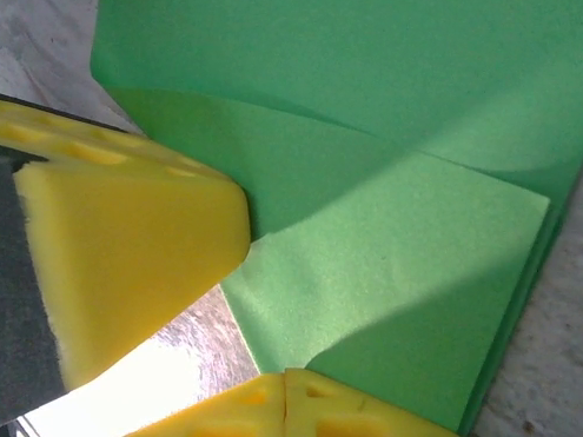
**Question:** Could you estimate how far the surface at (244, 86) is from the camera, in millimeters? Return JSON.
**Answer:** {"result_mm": 83}

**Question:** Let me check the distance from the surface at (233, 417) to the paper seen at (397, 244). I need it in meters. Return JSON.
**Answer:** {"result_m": 0.037}

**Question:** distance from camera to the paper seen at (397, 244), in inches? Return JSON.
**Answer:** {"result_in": 2.8}

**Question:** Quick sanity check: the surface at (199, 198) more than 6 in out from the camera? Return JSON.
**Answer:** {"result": false}

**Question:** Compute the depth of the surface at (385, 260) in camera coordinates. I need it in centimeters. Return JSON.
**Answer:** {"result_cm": 7.2}

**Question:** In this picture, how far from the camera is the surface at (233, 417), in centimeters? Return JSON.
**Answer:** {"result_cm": 7.1}

